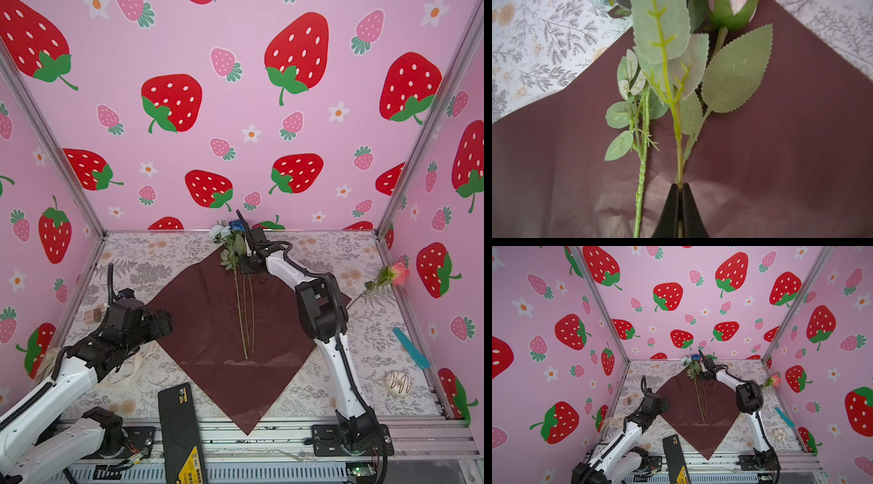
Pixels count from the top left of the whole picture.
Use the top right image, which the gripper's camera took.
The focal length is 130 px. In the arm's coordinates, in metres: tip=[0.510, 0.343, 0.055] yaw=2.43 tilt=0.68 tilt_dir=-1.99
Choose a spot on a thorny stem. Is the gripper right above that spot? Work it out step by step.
Thorny stem: at (642, 174)
Spot straight below the gripper: (686, 179)
Offset right in the image ~ -0.042 m
Offset up in the image ~ 0.003 m
Image right, in the arm's axes = (cos(yaw), sin(yaw)) = (cos(2.43), sin(2.43)) = (-0.757, 0.653)
Image up, in the arm's axes = (-sin(yaw), cos(yaw)) = (-0.653, -0.757)
Move = offset right * image right + offset up * image up = -0.042 * (-0.757, 0.653) + 0.003 * (-0.653, -0.757) = (0.030, -0.030) m
New position = tip + move = (0.510, 0.343) + (0.030, -0.030) = (0.540, 0.313) m
Distance to move = sqrt(0.030**2 + (-0.030)**2) = 0.042 m
Lined up (within 0.02 m)? 0.042 >= 0.02, so no
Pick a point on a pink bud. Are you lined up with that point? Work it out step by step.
Pink bud: at (732, 12)
Spot straight below the gripper: (686, 179)
Offset right in the image ~ 0.045 m
Offset up in the image ~ 0.126 m
Image right, in the arm's axes = (cos(yaw), sin(yaw)) = (cos(2.43), sin(2.43)) = (-0.757, 0.653)
Image up, in the arm's axes = (-sin(yaw), cos(yaw)) = (-0.653, -0.757)
Move = offset right * image right + offset up * image up = 0.045 * (-0.757, 0.653) + 0.126 * (-0.653, -0.757) = (-0.116, -0.066) m
New position = tip + move = (0.510, 0.343) + (-0.116, -0.066) = (0.394, 0.277) m
Distance to move = sqrt((-0.116)**2 + (-0.066)**2) = 0.133 m
Lined up (within 0.02 m)? 0.133 >= 0.02, so no
